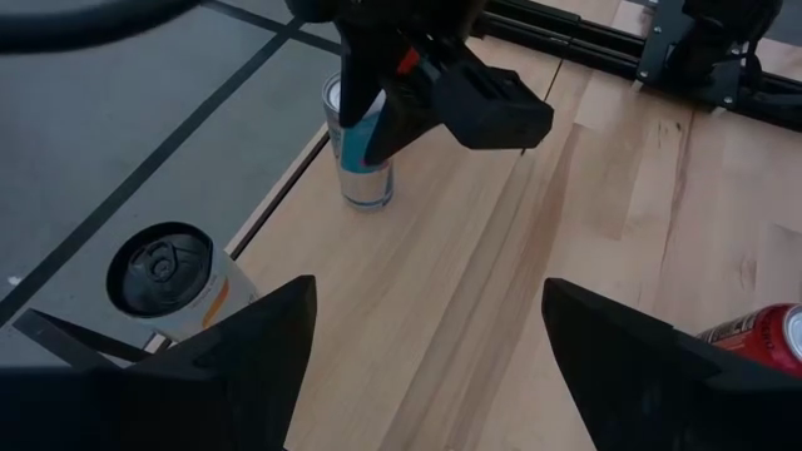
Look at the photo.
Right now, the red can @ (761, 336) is 31.0 centimeters from the gripper tips.
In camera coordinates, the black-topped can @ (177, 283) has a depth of 20.6 centimeters.
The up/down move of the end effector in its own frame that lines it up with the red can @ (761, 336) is 11.5 centimeters down.
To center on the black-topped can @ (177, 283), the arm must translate left.
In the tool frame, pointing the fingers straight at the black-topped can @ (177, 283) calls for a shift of 12.6 centimeters to the left and 4.1 centimeters down.
